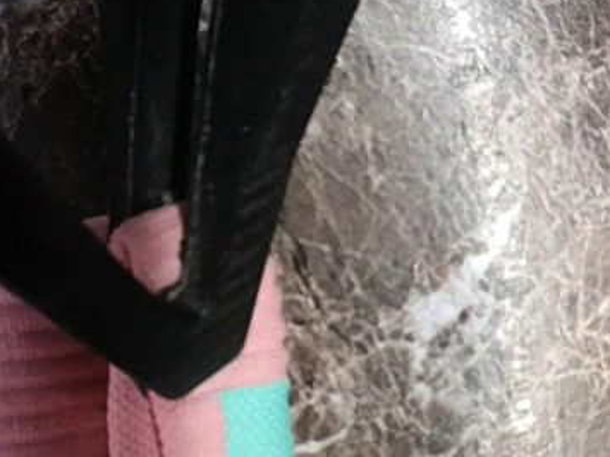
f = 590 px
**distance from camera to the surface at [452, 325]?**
around 0.101m

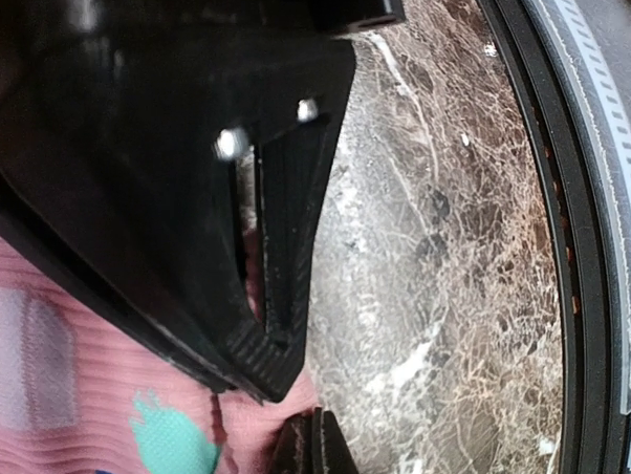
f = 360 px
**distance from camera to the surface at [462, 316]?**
around 0.122m

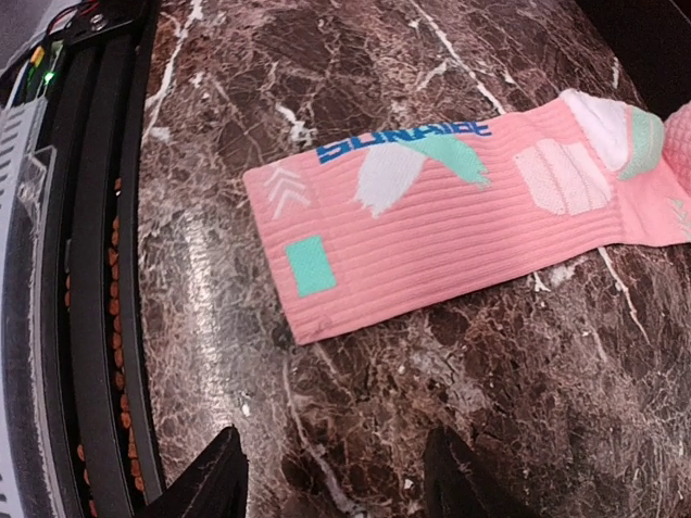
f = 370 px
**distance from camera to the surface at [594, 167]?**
around 0.162m

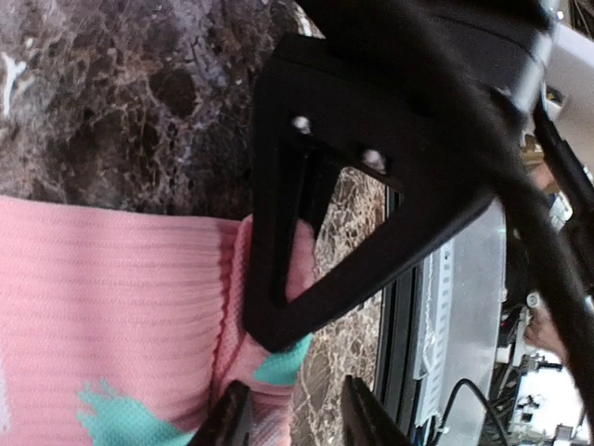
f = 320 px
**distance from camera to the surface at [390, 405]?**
around 0.182m

